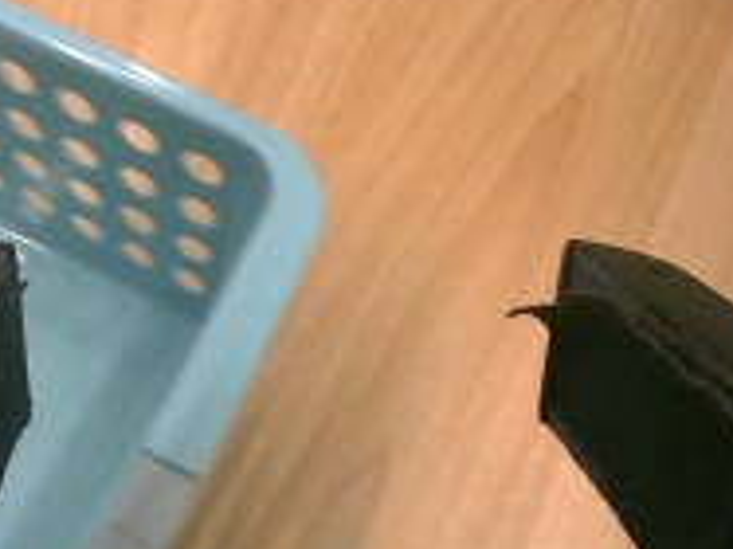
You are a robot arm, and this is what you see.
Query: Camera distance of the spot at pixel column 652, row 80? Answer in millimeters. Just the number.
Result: 305
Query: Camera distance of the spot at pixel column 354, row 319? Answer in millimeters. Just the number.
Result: 240
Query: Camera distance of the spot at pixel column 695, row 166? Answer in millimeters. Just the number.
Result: 292
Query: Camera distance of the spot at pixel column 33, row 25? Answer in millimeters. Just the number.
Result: 161
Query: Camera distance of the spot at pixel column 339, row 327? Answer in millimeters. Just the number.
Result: 238
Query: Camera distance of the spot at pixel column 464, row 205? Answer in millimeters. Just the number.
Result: 265
